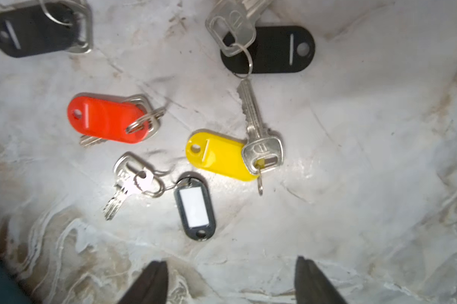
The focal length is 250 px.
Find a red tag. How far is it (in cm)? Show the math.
Position in the image: (100, 118)
Opposite edges: (104, 138), (110, 101)
Apparent size = sqrt((110 - 104)^2 + (138 - 101)^2) = 37 px
Real size ≈ 2.2 cm
Distance = focal length * real size / apparent size = 250 * 2.2 / 37 = 14.9 cm
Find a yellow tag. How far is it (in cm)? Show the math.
Position in the image: (211, 151)
Opposite edges: (218, 173), (228, 138)
Apparent size = sqrt((228 - 218)^2 + (173 - 138)^2) = 36 px
Real size ≈ 2.2 cm
Distance = focal length * real size / apparent size = 250 * 2.2 / 36 = 15.3 cm
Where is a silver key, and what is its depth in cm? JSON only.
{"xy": [234, 14], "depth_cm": 12.8}
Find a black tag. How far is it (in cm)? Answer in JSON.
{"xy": [25, 33], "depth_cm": 13.4}
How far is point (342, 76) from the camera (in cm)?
13.6
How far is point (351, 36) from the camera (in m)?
0.13
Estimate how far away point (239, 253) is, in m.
0.18
